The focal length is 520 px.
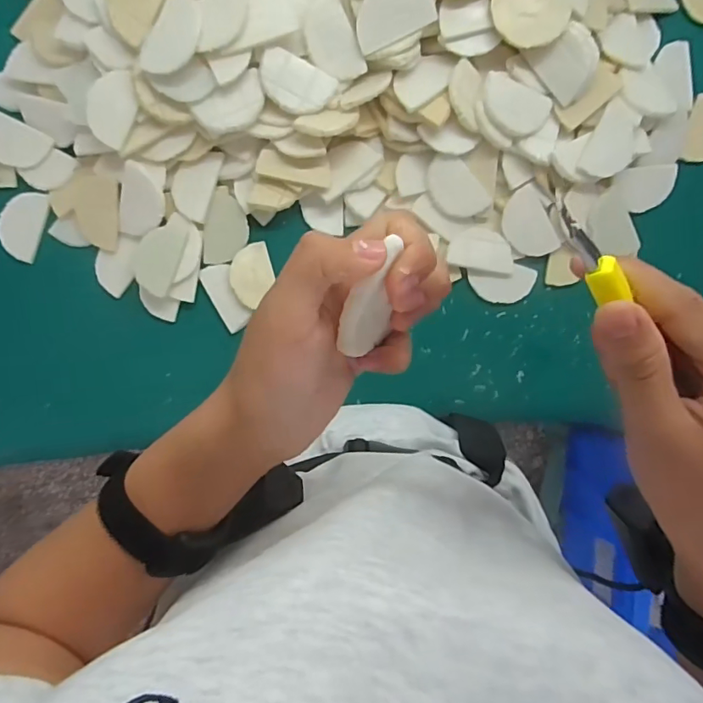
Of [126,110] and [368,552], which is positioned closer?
[368,552]

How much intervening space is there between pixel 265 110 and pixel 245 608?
16.48 inches

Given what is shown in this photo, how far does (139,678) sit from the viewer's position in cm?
14.8

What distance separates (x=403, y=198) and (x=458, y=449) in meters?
0.251

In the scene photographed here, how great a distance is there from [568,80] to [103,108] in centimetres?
41.3

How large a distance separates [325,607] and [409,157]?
1.412ft

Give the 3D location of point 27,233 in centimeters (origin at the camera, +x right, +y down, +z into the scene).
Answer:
(-31.6, -11.5, 49.4)

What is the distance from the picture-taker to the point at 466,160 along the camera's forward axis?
0.495 meters

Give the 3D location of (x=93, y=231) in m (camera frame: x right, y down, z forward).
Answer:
(-0.249, -0.115, 0.491)

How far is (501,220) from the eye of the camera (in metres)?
0.515

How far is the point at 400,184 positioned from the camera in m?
0.500

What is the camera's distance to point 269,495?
291 mm

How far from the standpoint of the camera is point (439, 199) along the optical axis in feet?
1.669

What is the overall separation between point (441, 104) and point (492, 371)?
0.253 m

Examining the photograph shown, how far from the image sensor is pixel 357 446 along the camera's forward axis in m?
0.354

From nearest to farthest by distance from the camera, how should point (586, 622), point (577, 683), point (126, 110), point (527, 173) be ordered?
point (577, 683) < point (586, 622) < point (126, 110) < point (527, 173)

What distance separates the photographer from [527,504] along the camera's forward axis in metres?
0.372

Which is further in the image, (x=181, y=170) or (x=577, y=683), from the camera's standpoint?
(x=181, y=170)

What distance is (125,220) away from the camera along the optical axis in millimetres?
487

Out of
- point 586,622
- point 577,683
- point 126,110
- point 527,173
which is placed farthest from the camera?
point 527,173

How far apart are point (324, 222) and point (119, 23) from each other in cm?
23.7

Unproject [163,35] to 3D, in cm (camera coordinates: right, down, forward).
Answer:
(-15.7, -26.2, 42.7)

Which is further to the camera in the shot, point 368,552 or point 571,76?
point 571,76
